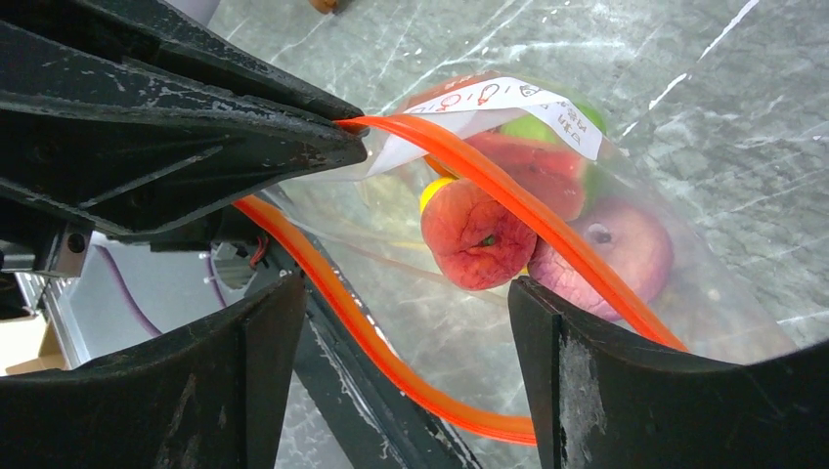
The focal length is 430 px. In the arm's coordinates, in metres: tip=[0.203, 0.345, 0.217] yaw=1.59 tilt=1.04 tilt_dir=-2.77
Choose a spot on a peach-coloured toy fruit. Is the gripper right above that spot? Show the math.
Peach-coloured toy fruit: pixel (474, 234)
Spot straight below the gripper: (497, 278)
Gap right in the picture ≈ -0.009 m
Gap up in the picture ≈ 0.022 m
Picture right, in the arm's axes = (cos(yaw), sin(yaw)) = (cos(1.59), sin(1.59)) = (-0.019, 1.000)
Picture up, in the arm's axes = (-sin(yaw), cos(yaw)) = (-1.000, -0.019)
Move = gap right * picture right + gap up * picture up = -0.009 * (-0.019, 1.000) + 0.022 * (-1.000, -0.019) = (-0.022, -0.009) m
New position = tip + move = (0.203, 0.345) + (-0.022, -0.009) = (0.181, 0.336) m
Length of the move = sqrt((-0.022)^2 + (-0.009)^2) = 0.024 m
Lined up (within 0.02 m)? 0.024 >= 0.02, so no
